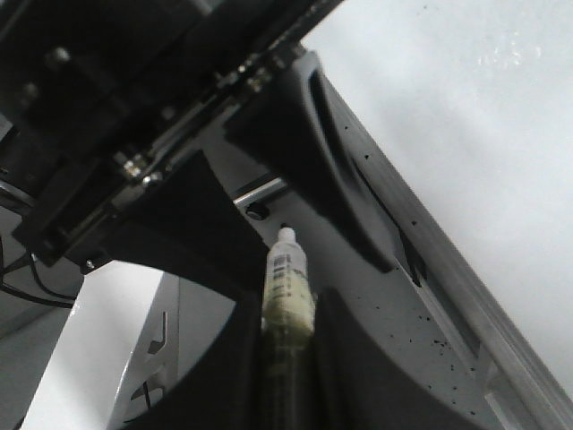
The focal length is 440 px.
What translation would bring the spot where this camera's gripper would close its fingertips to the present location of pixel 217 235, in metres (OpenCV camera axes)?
(-0.024, -0.022, 0.021)

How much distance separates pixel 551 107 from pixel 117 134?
0.192 meters

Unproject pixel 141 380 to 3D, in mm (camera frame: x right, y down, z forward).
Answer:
(-159, 186, 471)

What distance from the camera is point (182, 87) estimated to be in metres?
0.111

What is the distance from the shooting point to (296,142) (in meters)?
0.117

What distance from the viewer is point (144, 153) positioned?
0.129 m

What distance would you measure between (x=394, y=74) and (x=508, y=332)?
0.556 feet

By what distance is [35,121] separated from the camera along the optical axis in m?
0.112

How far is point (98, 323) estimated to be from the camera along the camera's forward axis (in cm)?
44.6

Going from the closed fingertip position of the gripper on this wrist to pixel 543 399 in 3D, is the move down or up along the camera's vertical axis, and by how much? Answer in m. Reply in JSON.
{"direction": "down", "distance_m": 0.055}

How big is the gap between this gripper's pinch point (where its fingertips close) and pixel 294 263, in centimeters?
1.7

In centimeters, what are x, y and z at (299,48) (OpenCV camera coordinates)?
(0.3, -4.2, 11.9)

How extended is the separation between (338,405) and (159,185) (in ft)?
0.271

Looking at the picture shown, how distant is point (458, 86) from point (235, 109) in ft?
0.557

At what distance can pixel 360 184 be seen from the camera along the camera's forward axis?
0.144m

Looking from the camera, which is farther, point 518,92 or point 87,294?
point 87,294

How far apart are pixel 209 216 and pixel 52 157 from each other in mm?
47

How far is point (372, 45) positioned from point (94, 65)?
0.805 feet

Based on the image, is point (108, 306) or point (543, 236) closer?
point (543, 236)

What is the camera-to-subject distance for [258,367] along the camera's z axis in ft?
0.289

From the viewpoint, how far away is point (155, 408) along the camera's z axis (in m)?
0.066

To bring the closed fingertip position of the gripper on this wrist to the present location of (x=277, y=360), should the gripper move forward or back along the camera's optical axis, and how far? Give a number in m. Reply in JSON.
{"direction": "back", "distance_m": 0.026}

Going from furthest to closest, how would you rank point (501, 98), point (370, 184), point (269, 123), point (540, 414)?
point (370, 184), point (501, 98), point (540, 414), point (269, 123)

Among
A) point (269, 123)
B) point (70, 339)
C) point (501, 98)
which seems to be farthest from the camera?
point (70, 339)

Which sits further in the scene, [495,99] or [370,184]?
[370,184]

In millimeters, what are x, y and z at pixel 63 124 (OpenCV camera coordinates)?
(-57, -20, 111)

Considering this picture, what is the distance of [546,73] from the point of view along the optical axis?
0.208m
